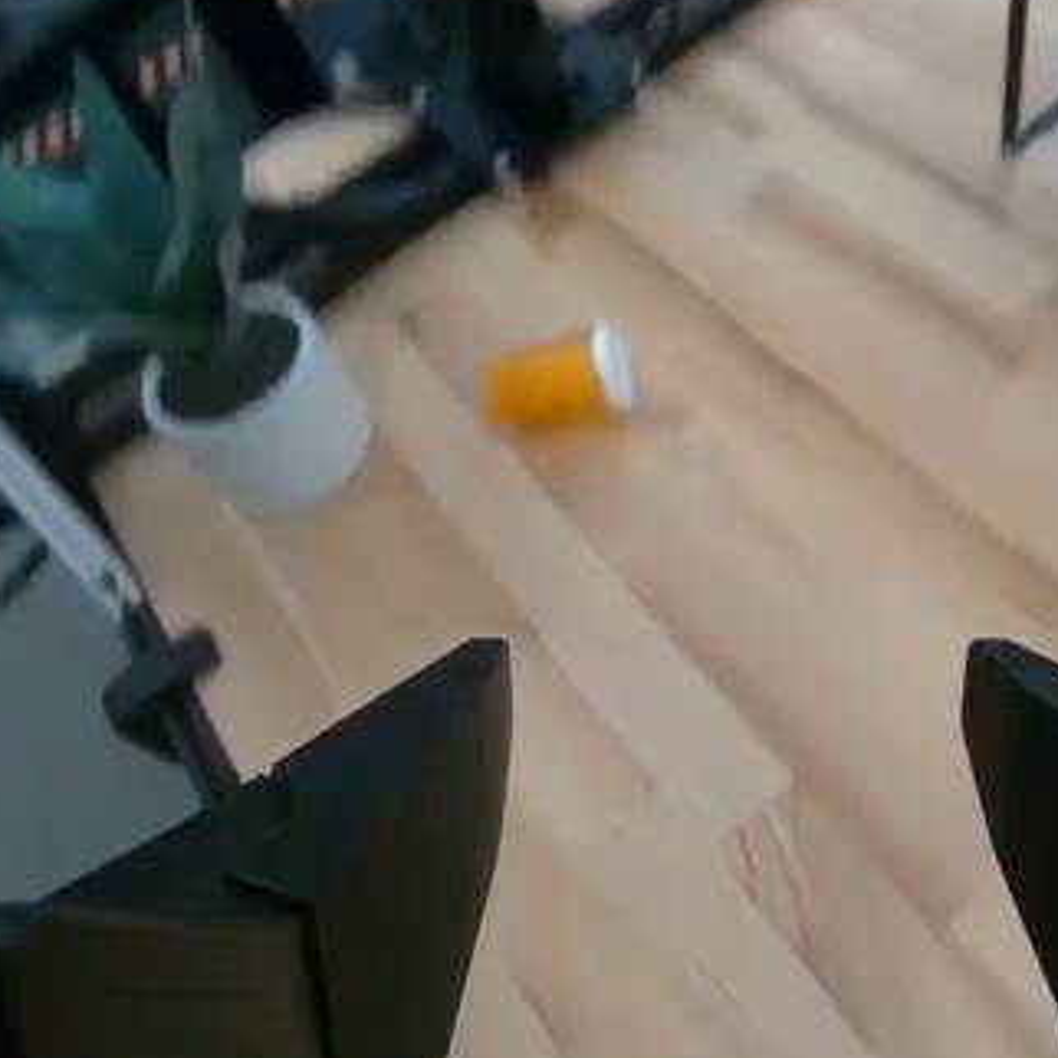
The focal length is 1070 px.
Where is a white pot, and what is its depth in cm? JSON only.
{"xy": [280, 451], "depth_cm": 54.3}
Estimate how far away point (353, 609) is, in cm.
53.2
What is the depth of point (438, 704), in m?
0.088
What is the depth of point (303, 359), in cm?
53.6
